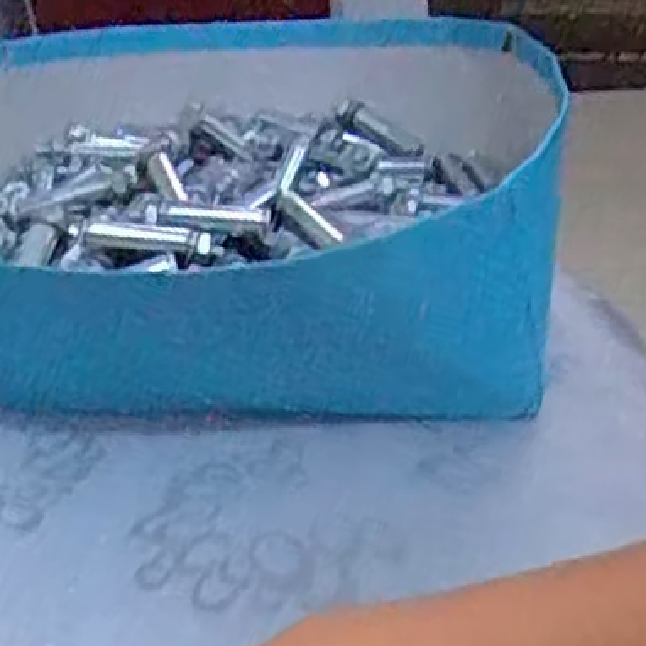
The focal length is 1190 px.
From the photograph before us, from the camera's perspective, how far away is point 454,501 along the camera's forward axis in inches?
16.93

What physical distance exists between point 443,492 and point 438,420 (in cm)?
3.5

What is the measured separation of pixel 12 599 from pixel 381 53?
0.330 meters

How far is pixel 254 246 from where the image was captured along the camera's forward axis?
46.8cm

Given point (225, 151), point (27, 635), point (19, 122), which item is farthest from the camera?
point (19, 122)

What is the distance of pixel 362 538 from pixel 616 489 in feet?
0.310

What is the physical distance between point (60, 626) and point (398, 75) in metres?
0.330

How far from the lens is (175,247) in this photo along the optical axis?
45.6cm

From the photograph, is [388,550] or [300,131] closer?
[388,550]

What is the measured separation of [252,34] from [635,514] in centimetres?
31.5

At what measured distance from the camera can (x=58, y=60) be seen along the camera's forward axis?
0.596 m

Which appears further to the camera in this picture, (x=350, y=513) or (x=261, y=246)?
(x=261, y=246)

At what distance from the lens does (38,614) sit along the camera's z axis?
0.394m

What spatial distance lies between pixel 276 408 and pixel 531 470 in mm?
100

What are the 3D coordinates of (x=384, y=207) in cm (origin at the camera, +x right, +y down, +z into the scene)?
(2.7, -5.0, 51.0)

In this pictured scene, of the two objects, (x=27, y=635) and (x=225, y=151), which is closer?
(x=27, y=635)

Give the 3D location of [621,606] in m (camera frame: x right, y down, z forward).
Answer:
(0.074, 0.070, 0.301)

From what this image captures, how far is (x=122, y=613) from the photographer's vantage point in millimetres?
395

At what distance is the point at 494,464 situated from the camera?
44.2cm

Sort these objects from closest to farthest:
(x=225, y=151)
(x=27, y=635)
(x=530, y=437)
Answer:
(x=27, y=635) → (x=530, y=437) → (x=225, y=151)

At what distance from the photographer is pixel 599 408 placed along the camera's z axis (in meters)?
0.459

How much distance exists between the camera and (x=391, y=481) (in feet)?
1.426

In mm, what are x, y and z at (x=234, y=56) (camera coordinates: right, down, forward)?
(-46, -137, 602)
